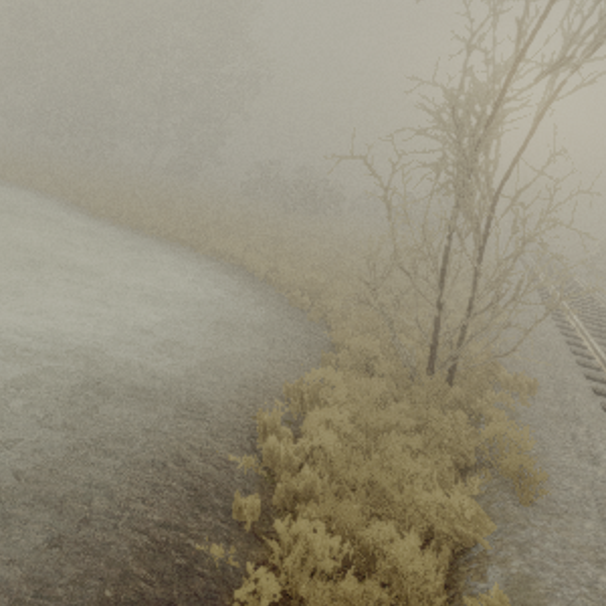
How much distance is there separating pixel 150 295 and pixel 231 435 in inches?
263

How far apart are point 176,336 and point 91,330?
165 centimetres

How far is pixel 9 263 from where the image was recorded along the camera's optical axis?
14.7 m

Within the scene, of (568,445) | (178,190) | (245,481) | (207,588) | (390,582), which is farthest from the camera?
(178,190)

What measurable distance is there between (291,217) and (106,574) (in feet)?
93.4

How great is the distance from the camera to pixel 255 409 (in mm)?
10010

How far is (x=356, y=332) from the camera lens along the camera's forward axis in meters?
14.7

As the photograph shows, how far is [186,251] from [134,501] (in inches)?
579

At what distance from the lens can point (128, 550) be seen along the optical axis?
617cm

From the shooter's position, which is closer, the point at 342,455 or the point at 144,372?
the point at 342,455

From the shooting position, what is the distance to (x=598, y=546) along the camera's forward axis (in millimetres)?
7547

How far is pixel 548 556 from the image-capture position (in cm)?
709

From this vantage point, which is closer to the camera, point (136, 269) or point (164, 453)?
point (164, 453)

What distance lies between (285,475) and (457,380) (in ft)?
18.4

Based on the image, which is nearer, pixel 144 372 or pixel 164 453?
pixel 164 453

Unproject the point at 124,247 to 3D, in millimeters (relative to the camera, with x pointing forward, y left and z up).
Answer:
(19511, 5611, 1722)

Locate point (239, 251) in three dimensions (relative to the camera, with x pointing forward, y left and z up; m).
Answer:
(21.01, 2.17, 1.73)

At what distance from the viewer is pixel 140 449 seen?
7.95 meters

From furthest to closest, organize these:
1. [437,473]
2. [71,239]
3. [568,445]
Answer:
1. [71,239]
2. [568,445]
3. [437,473]

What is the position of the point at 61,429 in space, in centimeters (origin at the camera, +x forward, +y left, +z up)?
(788, 297, -151)

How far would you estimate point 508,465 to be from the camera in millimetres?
8134
